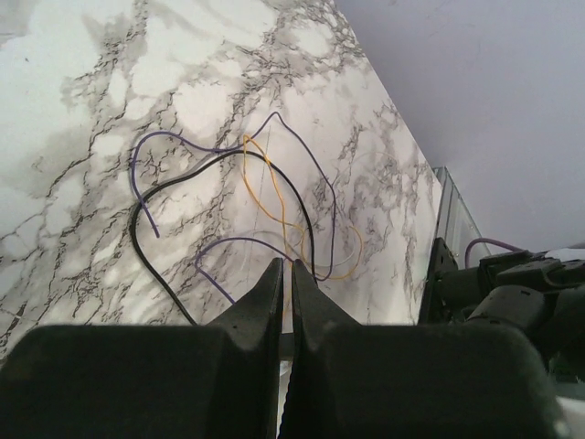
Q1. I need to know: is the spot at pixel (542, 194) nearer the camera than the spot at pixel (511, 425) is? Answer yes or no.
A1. no

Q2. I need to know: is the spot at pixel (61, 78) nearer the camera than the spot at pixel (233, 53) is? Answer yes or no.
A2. yes

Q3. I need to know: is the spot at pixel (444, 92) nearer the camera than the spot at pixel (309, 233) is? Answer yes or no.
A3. no

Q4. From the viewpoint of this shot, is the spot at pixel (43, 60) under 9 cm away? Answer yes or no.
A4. no

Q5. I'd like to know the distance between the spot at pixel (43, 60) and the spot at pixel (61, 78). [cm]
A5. about 1.2 cm

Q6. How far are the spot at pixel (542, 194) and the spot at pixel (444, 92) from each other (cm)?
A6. about 27.6 cm

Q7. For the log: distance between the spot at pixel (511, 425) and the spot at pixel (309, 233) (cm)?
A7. about 30.7 cm

